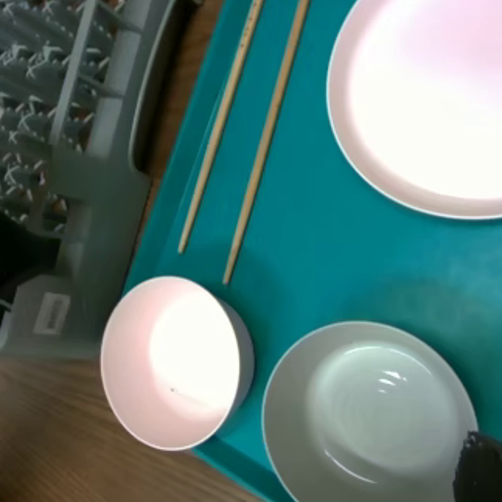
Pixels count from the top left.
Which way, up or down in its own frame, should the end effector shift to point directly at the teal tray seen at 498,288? Down.
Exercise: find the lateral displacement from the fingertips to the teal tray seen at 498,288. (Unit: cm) Right by 17 cm.
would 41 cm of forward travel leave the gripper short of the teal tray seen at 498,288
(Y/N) N.
